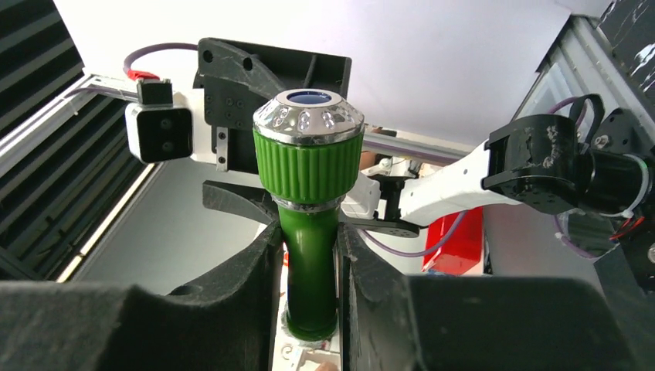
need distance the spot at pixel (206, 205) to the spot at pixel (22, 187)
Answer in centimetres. 271.0 centimetres
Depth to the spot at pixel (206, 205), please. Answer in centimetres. 26.2 centimetres
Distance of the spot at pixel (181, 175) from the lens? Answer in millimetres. 3065 millimetres
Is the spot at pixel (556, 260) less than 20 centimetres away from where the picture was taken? no
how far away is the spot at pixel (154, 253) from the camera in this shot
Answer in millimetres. 2618 millimetres
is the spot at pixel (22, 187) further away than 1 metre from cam yes
